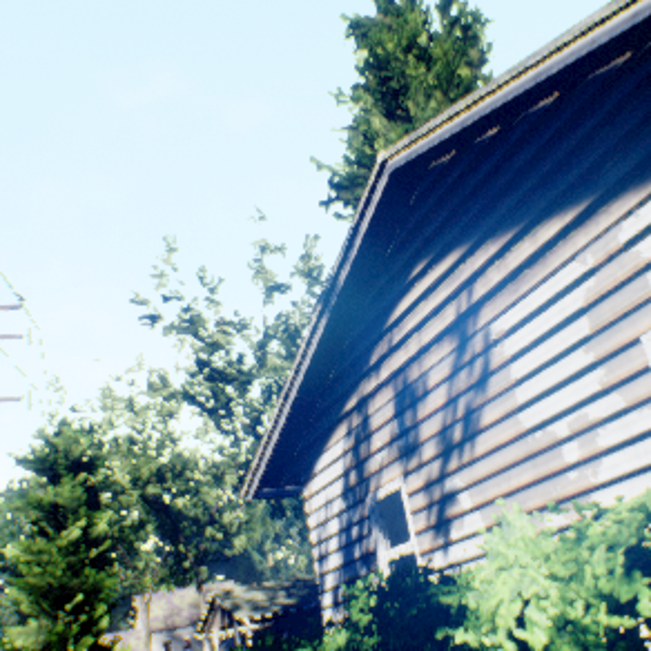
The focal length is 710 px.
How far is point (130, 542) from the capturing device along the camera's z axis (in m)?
70.3

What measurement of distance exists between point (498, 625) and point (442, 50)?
17.0m

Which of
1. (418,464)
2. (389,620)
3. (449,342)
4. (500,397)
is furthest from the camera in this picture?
(418,464)

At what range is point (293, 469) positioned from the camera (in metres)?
11.8

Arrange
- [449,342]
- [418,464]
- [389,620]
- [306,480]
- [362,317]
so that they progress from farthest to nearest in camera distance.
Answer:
[306,480] > [362,317] > [418,464] > [449,342] > [389,620]

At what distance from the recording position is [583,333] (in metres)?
5.91

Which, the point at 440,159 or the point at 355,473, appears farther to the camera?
the point at 355,473

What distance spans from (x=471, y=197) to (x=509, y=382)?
2016 millimetres

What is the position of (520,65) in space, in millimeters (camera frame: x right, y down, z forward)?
(1642, -2165, 5789)

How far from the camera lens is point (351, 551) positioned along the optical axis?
983 centimetres

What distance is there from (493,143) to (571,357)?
7.88ft

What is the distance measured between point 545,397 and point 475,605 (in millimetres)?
2630

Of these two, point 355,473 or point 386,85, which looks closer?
point 355,473

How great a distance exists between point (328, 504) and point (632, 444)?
5861 millimetres

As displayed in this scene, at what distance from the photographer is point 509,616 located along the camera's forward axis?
3.86 meters

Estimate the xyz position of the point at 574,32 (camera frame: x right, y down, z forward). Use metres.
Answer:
(1.89, -2.22, 5.22)

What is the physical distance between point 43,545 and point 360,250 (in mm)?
35103

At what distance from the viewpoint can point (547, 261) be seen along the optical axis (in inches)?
249

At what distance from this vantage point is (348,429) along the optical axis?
32.7 ft

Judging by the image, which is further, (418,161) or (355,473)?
(355,473)

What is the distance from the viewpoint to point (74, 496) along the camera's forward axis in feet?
127

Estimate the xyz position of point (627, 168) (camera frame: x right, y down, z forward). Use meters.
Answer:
(2.42, -1.26, 5.49)

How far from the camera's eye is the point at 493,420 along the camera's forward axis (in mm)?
7006
